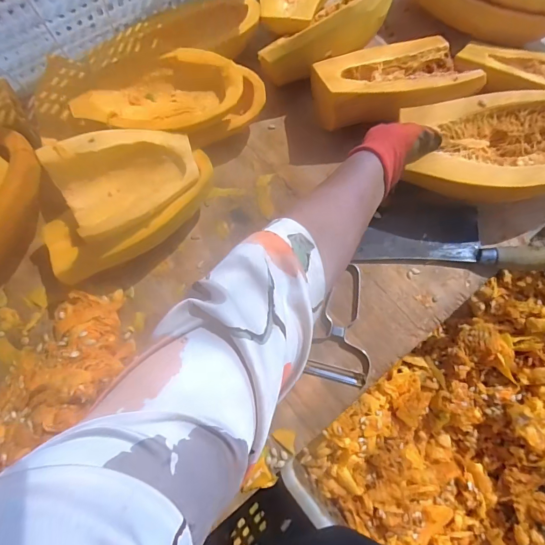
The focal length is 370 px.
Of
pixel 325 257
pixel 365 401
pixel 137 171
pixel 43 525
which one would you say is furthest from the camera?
pixel 365 401

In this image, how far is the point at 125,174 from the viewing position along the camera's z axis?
0.47 m

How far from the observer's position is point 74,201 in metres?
0.44

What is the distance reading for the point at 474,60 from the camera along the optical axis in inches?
20.11

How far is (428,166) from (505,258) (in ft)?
0.49

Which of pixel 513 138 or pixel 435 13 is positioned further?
pixel 435 13

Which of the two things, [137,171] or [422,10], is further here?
[422,10]

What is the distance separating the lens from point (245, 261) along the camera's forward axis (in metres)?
0.24

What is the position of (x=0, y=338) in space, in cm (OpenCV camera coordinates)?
(-34.6, 8.4, 47.3)

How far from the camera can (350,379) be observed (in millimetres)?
448

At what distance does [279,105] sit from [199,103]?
5.43 inches

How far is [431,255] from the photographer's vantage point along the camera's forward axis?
48.5cm

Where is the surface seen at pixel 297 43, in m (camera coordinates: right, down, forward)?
(0.033, -0.301, 0.488)

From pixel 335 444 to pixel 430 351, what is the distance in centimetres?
21.1

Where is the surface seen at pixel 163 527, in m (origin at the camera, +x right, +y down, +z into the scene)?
(-0.039, 0.092, 0.134)

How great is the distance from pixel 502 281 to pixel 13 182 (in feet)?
2.27

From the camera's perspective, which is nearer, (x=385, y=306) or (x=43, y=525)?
(x=43, y=525)

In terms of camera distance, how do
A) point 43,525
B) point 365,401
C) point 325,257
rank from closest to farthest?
point 43,525
point 325,257
point 365,401

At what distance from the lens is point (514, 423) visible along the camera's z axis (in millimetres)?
540

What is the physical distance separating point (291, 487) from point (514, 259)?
38.4 centimetres

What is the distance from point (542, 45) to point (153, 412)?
29.81 inches

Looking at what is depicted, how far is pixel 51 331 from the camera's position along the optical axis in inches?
18.80

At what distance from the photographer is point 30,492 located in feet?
0.39
